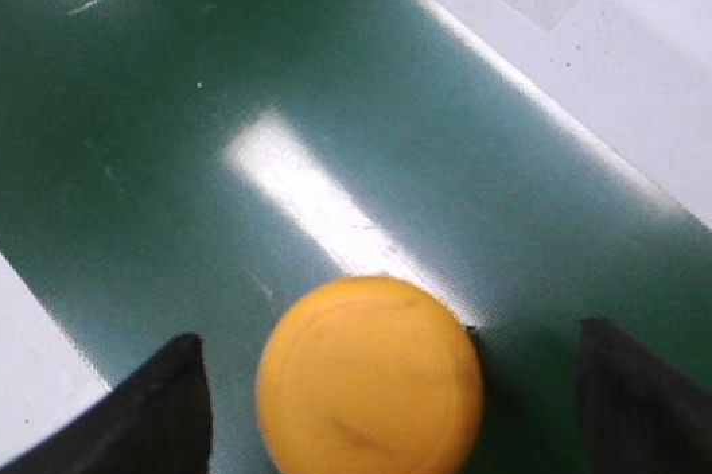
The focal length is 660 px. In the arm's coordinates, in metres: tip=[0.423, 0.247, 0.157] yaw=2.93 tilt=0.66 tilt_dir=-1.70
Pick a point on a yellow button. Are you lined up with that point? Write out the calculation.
Yellow button: at (369, 373)
Spot straight below the gripper: (404, 380)
Error right in the picture ≈ -0.006 m
Error up in the picture ≈ 0.001 m
Picture right, in the arm's axes = (cos(yaw), sin(yaw)) = (cos(2.93), sin(2.93)) = (-0.978, 0.210)
Picture up, in the arm's axes = (-sin(yaw), cos(yaw)) = (-0.210, -0.978)
Move = error right * picture right + error up * picture up = -0.006 * (-0.978, 0.210) + 0.001 * (-0.210, -0.978) = (0.006, -0.002) m
New position = tip + move = (0.423, 0.247) + (0.006, -0.002) = (0.429, 0.245) m
Distance to move = sqrt(0.006^2 + (-0.002)^2) = 0.006 m
Lined up (within 0.02 m)? 0.006 < 0.02, so yes
